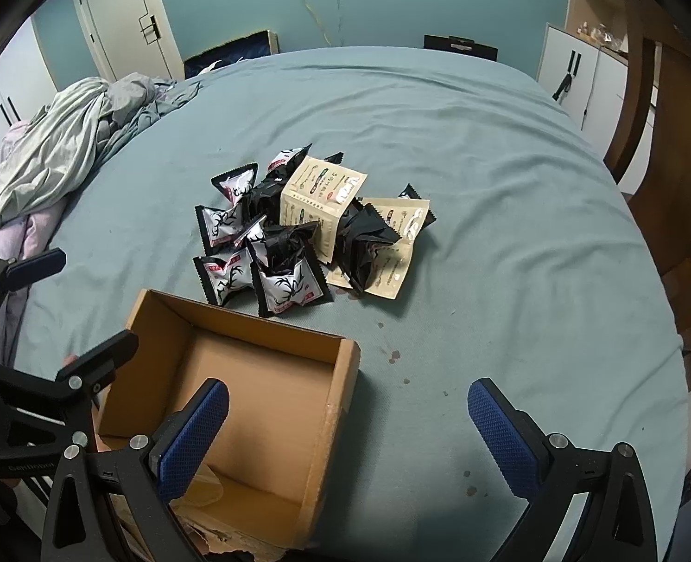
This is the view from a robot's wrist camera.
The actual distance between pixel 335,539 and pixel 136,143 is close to 87.8 centimeters.
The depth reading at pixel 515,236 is 25.5 centimeters.
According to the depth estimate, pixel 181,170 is 39.2 centimeters from the camera.
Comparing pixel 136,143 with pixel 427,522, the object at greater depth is pixel 136,143.
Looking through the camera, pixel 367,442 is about 17.5 centimeters away.
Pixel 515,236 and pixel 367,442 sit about 23.7 centimeters from each other.
